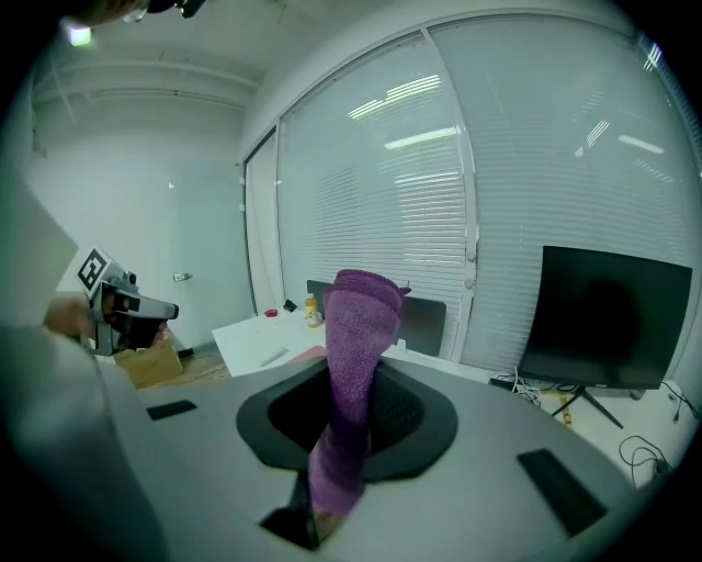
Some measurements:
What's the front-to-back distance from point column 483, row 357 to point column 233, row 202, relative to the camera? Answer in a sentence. I'd say 120.1 cm.
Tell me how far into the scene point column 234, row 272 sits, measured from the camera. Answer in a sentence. That's 180.5 cm.
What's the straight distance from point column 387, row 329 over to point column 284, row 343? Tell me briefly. Straight line: 81.9 cm.
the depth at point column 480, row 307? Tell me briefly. 48.8 cm or so.
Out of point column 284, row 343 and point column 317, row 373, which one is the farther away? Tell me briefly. Looks like point column 284, row 343.
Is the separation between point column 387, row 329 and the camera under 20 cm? yep
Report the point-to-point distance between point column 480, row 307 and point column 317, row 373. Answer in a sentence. The distance is about 62.1 cm.
